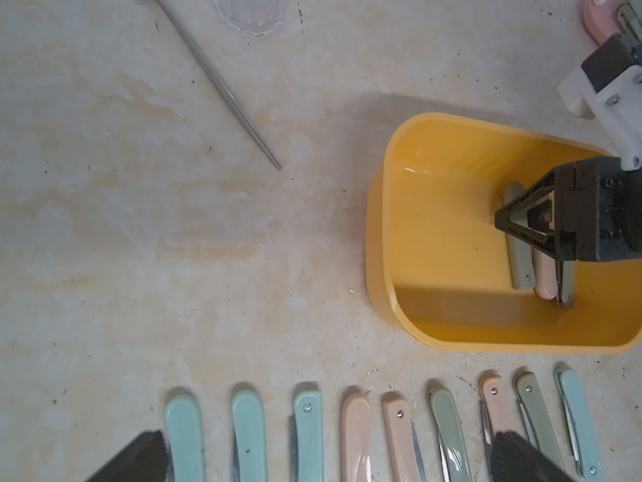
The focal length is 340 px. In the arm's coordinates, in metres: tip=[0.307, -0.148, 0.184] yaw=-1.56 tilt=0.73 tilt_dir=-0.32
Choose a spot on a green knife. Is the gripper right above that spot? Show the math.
Green knife: at (521, 268)
Where the gripper would land: (249, 360)
Gap right in the image ≈ 0.246 m
Gap up in the image ≈ 0.069 m
Image right, in the arm's axes = (cos(yaw), sin(yaw)) = (cos(-1.56), sin(-1.56)) = (0.011, -1.000)
Image up, in the arm's axes = (-sin(yaw), cos(yaw)) = (1.000, 0.011)
Move = gap right × image right + gap up × image up = 0.246 × (0.011, -1.000) + 0.069 × (1.000, 0.011) = (0.072, -0.245) m
Target = tip + move = (0.307, -0.148) + (0.072, -0.245) = (0.379, -0.393) m
Distance to move = √(0.072² + (-0.245)²) = 0.255 m
Lined up (within 0.02 m)? 0.255 ≥ 0.02, so no
